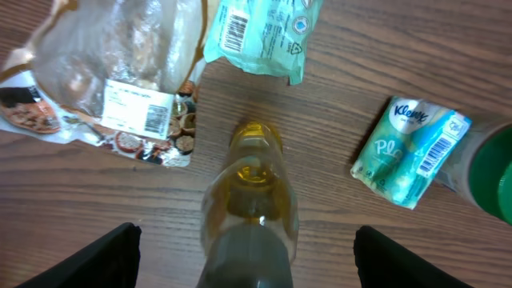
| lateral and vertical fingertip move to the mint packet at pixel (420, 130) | 11.6 cm right, then 0.4 cm up |
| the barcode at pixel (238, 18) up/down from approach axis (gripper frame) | 7.5 cm up |
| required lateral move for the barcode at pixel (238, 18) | Left |
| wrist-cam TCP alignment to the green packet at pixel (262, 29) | 0.5 cm right, then 6.8 cm up |
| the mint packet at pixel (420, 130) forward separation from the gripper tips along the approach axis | 9.7 cm |
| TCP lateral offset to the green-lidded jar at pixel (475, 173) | 14.0 cm right |
